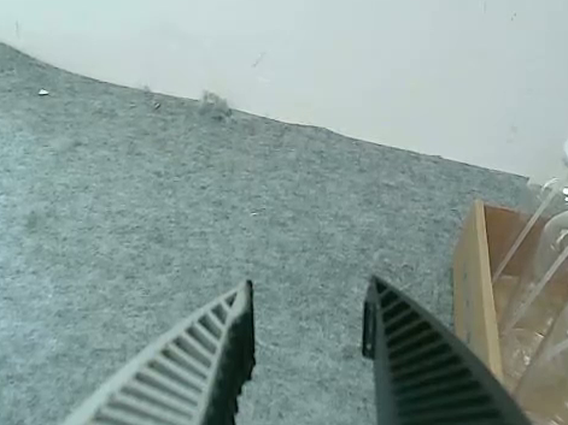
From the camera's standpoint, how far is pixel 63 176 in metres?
0.469

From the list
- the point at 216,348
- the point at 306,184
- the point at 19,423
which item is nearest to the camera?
the point at 216,348

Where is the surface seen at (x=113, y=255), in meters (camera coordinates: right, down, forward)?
(-0.125, 0.032, 0.408)

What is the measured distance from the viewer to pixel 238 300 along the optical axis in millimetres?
118

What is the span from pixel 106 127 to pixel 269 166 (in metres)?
0.164

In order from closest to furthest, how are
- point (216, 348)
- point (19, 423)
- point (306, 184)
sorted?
point (216, 348), point (19, 423), point (306, 184)

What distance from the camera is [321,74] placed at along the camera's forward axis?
1.879 ft

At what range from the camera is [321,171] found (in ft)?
1.702

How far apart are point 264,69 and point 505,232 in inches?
12.41

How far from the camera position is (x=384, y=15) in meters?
0.519

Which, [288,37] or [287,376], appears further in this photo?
[288,37]

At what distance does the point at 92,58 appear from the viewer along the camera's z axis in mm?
635

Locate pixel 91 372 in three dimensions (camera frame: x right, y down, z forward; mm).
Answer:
(-117, 97, 338)

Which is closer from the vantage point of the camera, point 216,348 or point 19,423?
point 216,348

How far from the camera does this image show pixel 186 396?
90 mm

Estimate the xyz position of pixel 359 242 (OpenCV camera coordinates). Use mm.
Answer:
(63, 25, 450)

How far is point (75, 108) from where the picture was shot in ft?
1.818

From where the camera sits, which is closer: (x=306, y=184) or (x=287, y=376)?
(x=287, y=376)

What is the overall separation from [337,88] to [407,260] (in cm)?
22.3

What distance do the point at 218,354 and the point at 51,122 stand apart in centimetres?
49.3

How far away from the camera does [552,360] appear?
27.8cm

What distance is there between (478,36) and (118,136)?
353 millimetres

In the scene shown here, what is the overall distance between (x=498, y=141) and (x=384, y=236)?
0.650ft
